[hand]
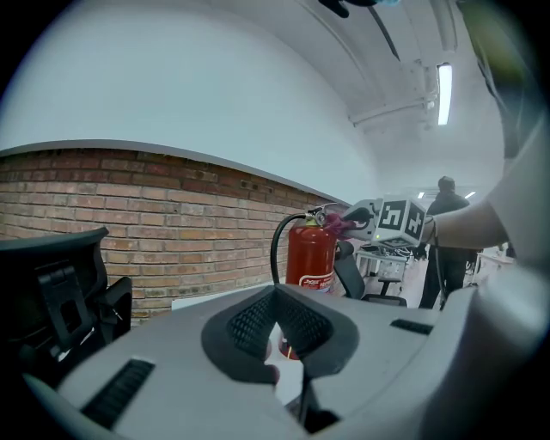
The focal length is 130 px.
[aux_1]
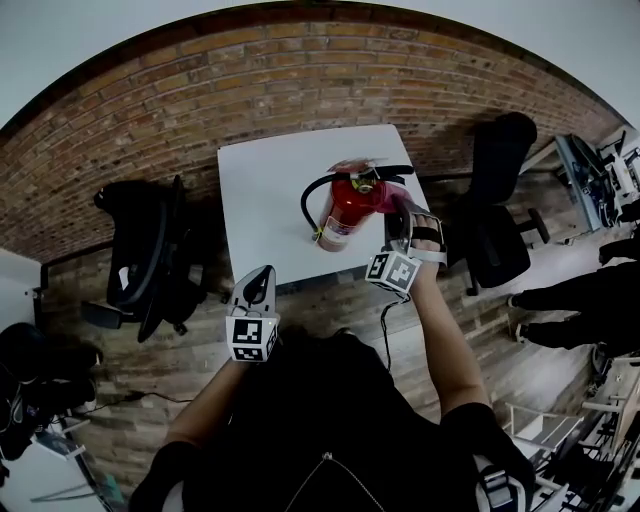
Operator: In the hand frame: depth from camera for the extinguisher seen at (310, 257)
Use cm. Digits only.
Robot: 29.1
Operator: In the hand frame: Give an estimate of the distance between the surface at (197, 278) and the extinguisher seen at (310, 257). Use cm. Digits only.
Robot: 59.6
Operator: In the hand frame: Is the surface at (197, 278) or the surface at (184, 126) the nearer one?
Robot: surface at (184, 126)
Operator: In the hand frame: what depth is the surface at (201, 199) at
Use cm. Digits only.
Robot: 59.5
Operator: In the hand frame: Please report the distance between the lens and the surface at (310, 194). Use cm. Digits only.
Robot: 111.6
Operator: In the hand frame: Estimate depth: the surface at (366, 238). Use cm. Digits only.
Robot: 25.5
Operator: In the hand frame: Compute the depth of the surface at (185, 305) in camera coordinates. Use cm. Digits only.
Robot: 48.0
